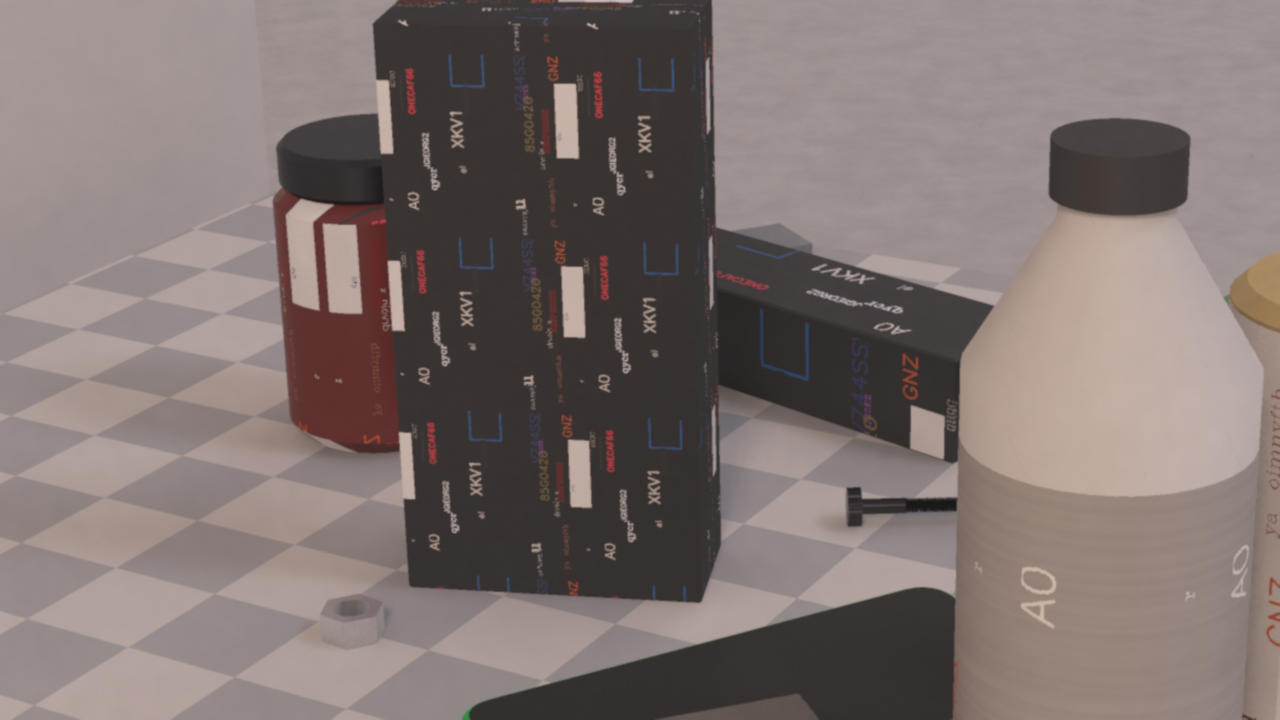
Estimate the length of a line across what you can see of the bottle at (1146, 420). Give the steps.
True span ≈ 6.5 cm
Edges: (959, 417), (1260, 423)
Apparent span = √((1260 − 959)² + (423 − 417)²) = 301 px
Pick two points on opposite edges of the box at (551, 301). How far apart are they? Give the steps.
True span ≈ 9.2 cm
Edges: (391, 304), (716, 298)
Apparent span = √((716 − 391)² + (304 − 298)²) = 325 px
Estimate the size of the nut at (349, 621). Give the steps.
True span ≈ 1.7 cm
Edges: (321, 624), (383, 619)
Apparent span = √((383 − 321)² + (624 − 619)²) = 62 px
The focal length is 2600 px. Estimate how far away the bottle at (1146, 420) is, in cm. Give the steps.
Distance from the camera = focal length × true span ÷ apparent span = 2600 × 6.5 ÷ 301 = 56.1 cm
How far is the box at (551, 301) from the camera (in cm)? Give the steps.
Distance from the camera = focal length × true span ÷ apparent span = 2600 × 9.2 ÷ 325 = 73.6 cm
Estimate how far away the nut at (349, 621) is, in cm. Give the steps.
Distance from the camera = focal length × true span ÷ apparent span = 2600 × 1.7 ÷ 62 = 71.3 cm
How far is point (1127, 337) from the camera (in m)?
0.554
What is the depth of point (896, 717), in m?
0.665
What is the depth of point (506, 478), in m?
0.742
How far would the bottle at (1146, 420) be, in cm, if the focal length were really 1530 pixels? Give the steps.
Distance from the camera = focal length × true span ÷ apparent span = 1530 × 6.5 ÷ 301 = 33.0 cm
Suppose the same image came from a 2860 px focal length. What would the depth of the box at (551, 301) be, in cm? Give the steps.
Distance from the camera = focal length × true span ÷ apparent span = 2860 × 9.2 ÷ 325 = 81.0 cm
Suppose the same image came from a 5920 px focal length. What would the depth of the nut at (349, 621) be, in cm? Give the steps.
Distance from the camera = focal length × true span ÷ apparent span = 5920 × 1.7 ÷ 62 = 162.3 cm
